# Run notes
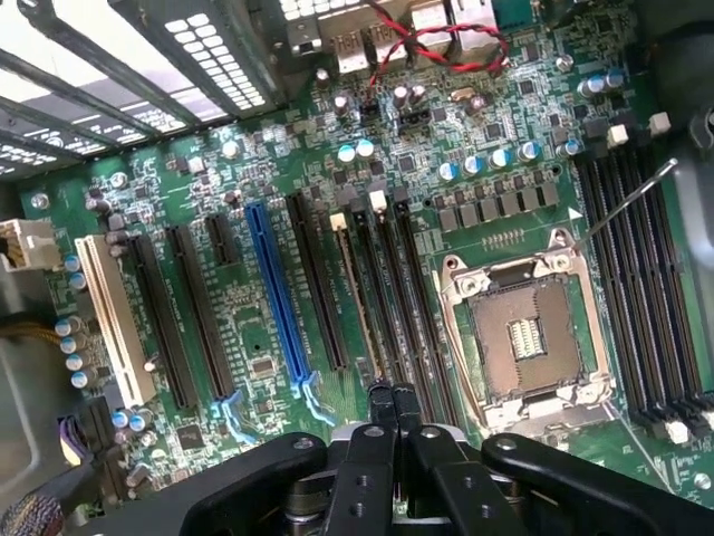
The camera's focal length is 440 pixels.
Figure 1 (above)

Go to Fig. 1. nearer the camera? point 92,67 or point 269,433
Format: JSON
{"estimate": "point 92,67"}
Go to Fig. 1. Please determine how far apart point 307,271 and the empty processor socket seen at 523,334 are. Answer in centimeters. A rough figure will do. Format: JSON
{"estimate_cm": 11}
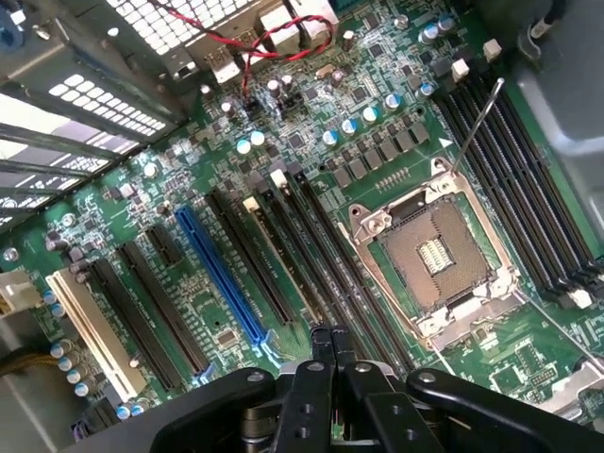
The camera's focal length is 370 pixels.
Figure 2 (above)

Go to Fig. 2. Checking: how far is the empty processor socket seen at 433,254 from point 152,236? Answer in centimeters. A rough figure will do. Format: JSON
{"estimate_cm": 16}
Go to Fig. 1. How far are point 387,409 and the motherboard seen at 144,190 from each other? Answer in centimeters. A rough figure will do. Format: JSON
{"estimate_cm": 17}
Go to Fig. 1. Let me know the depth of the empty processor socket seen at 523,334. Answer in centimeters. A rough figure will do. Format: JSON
{"estimate_cm": 22}
